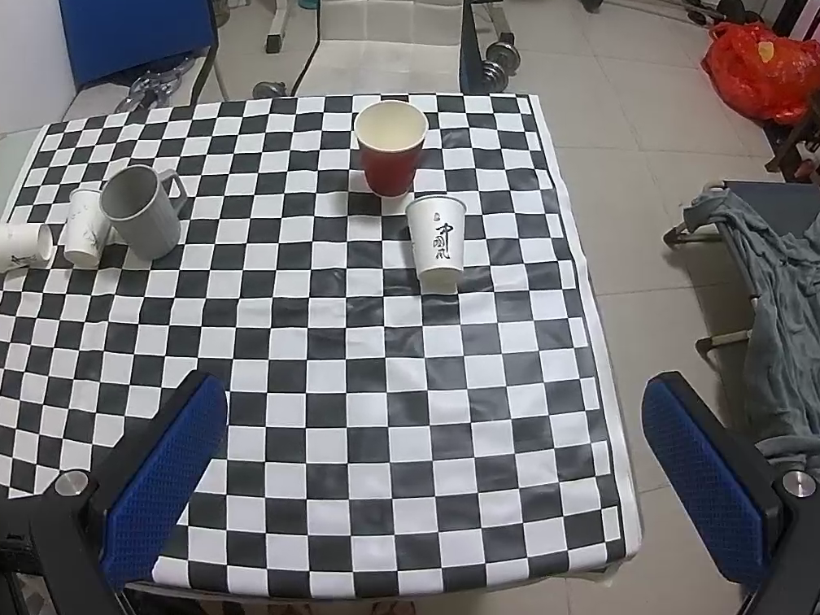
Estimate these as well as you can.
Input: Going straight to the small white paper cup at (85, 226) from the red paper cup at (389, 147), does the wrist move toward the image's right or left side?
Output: left
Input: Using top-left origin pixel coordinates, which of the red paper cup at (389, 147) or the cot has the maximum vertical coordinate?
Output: the cot
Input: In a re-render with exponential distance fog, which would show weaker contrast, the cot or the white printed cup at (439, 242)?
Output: the cot
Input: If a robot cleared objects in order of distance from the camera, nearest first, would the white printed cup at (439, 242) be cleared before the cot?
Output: yes
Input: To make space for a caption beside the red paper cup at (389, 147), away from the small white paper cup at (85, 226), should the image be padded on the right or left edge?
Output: right
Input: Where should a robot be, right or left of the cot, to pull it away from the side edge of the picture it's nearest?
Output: left
